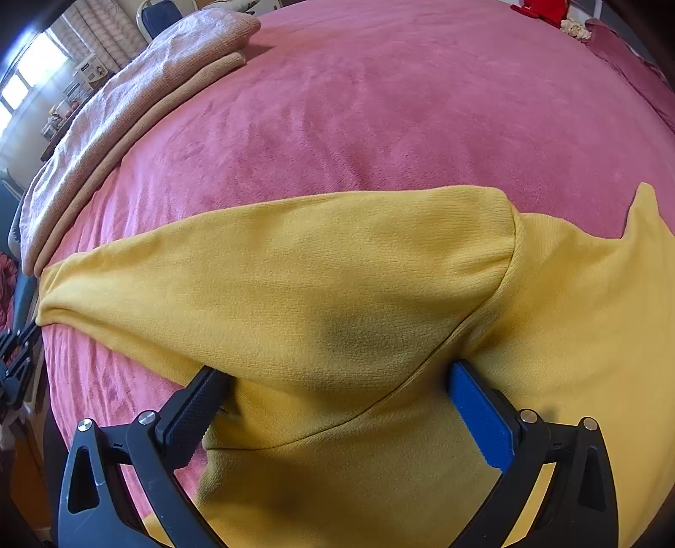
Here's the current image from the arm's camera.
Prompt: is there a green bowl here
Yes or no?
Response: No.

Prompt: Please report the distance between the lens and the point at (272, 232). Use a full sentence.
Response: The point at (272, 232) lies at roughly 4.2 inches from the camera.

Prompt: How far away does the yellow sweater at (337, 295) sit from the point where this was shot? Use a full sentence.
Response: In this image, the depth of the yellow sweater at (337, 295) is roughly 3.8 inches.

